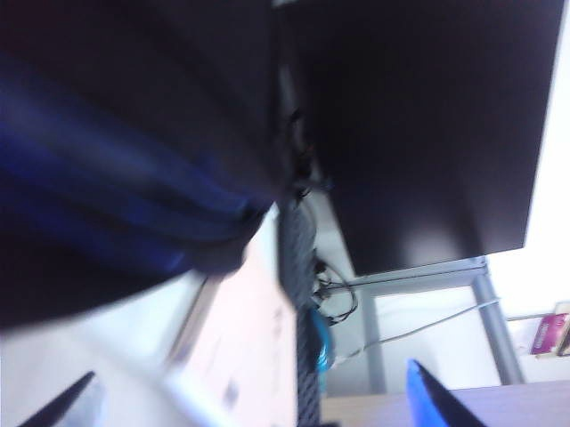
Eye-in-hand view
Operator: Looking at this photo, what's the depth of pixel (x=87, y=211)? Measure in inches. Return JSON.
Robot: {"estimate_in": 6}
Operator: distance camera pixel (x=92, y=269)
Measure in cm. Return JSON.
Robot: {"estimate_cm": 20}
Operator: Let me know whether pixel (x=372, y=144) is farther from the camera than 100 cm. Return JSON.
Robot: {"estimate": false}
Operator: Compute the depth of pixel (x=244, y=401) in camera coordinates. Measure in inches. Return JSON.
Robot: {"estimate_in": 15}
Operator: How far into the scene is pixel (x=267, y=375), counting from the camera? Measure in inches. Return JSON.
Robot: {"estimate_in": 17}
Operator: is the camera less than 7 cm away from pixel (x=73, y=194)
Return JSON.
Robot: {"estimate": false}
